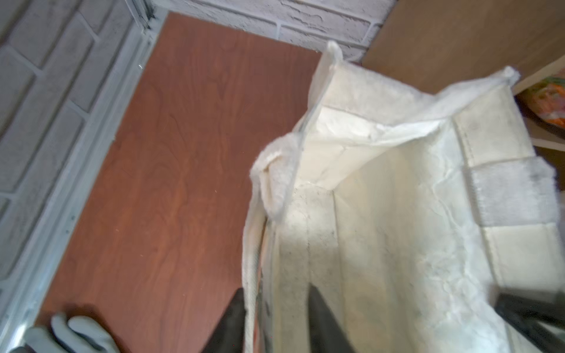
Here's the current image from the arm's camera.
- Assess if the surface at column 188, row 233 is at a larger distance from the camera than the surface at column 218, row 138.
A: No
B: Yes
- A
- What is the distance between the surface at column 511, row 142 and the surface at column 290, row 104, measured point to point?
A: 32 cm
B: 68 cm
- A
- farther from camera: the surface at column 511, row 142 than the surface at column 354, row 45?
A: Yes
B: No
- B
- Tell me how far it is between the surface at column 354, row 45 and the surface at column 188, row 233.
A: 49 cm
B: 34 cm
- A
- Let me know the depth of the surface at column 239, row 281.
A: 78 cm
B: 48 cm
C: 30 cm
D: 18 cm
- C
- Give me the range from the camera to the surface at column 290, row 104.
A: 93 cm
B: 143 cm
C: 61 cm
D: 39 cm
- D
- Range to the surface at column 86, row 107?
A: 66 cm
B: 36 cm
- B
